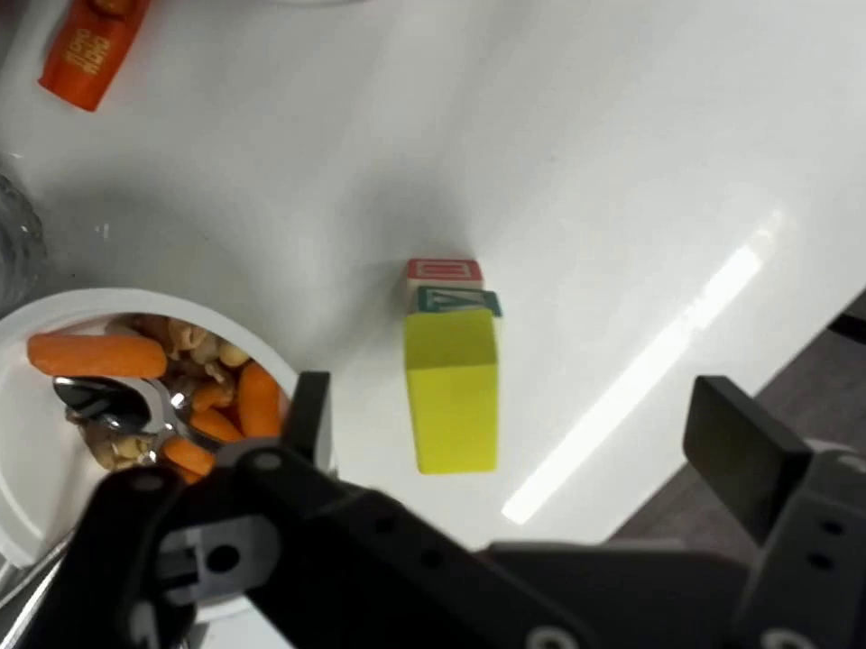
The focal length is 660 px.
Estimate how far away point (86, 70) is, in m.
0.244
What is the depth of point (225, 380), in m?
0.285
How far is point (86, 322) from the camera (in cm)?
26.4
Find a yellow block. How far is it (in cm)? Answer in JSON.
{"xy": [452, 352], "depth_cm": 20.0}
